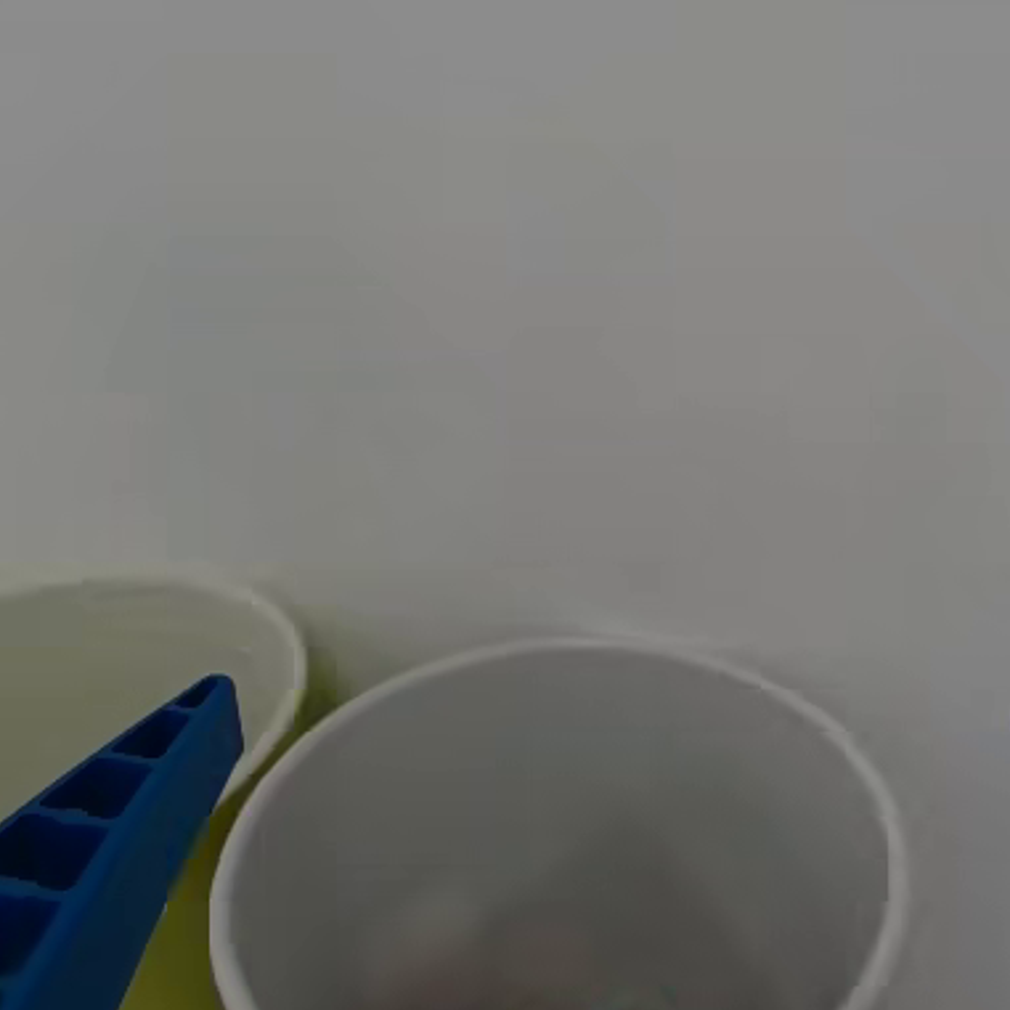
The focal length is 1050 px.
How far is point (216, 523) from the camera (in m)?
0.46
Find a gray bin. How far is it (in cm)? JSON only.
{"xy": [560, 923], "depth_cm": 42.2}
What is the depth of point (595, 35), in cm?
34.9
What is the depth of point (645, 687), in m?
0.40
